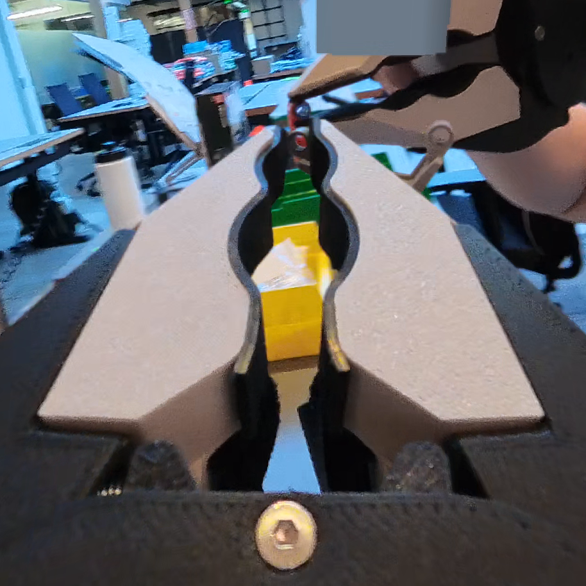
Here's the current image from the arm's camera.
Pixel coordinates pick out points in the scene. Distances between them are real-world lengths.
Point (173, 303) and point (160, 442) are 0.021 meters apart.
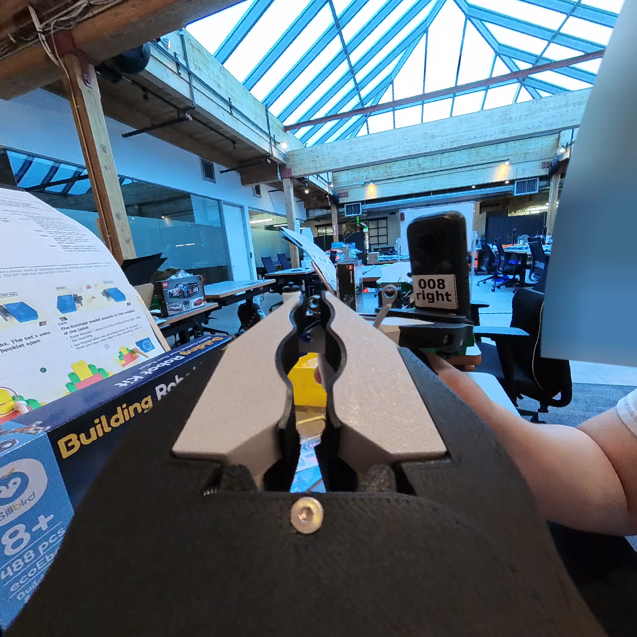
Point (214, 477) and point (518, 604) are 0.056 meters apart.
